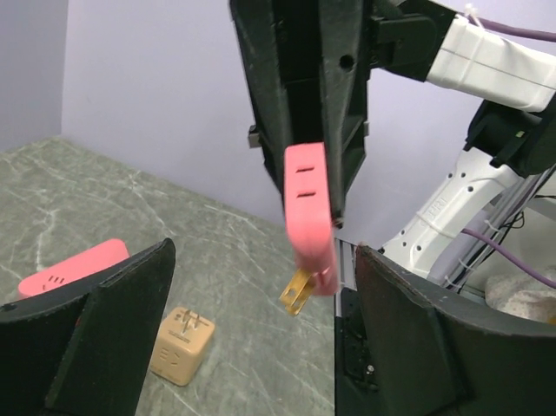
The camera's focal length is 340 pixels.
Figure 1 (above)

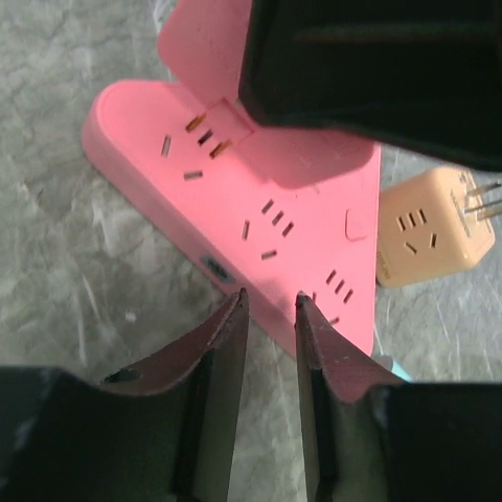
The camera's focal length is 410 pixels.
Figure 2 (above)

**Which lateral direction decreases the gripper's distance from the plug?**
Right.

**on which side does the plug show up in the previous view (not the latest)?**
Left.

